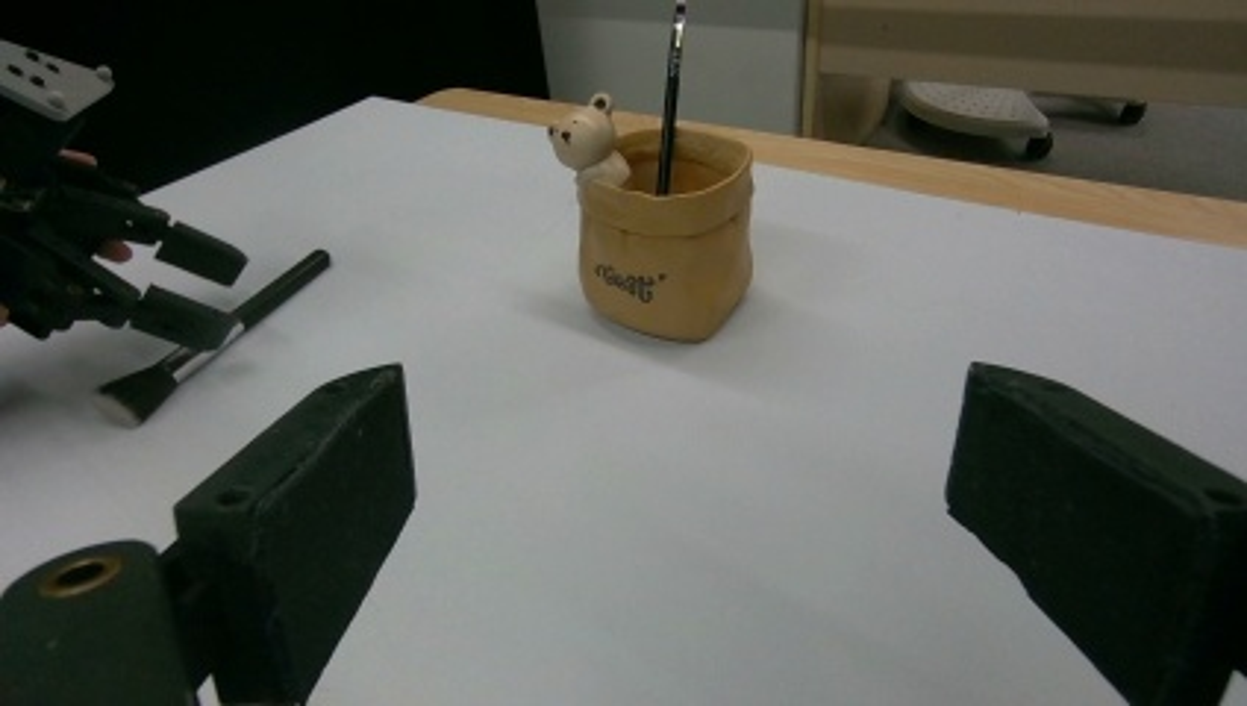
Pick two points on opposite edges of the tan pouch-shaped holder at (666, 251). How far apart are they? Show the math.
True size ≈ 7.5 cm
Edge pixels: (580, 235), (748, 235)
Size in pixels = 748 - 580 = 168 px
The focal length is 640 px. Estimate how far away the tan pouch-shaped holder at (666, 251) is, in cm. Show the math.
Depth = focal length · true size / size in pixels = 640 · 7.5 / 168 = 28.6 cm
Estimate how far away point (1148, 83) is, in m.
1.12
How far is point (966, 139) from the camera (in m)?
1.76
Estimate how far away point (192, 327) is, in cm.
30.6
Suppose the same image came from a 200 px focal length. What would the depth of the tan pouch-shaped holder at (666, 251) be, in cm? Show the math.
Depth = focal length · true size / size in pixels = 200 · 7.5 / 168 = 8.9 cm
